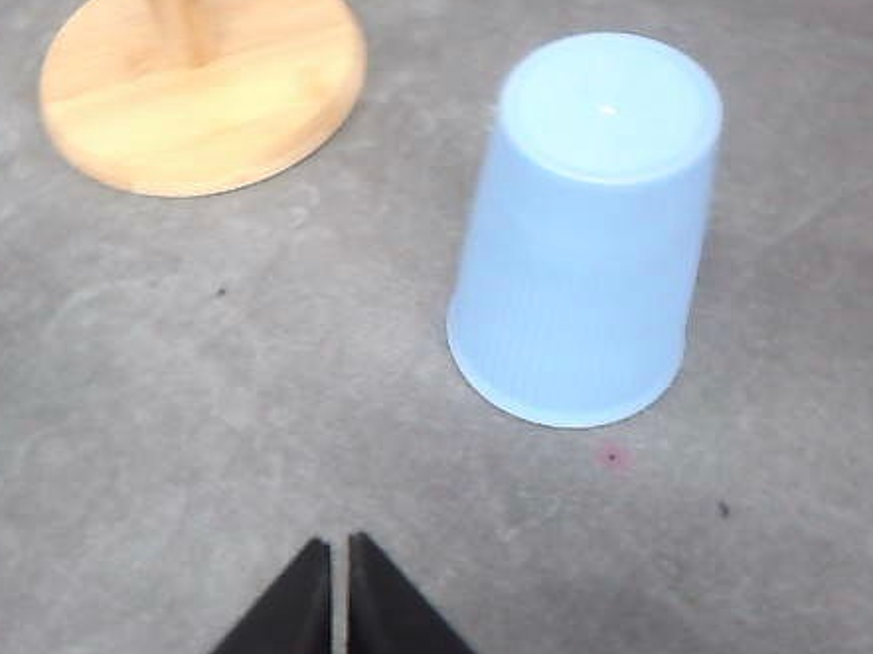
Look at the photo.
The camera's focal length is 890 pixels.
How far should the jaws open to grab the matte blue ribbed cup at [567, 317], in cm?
6.7
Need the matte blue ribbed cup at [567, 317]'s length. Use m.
0.125
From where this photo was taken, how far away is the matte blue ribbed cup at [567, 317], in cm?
26.6
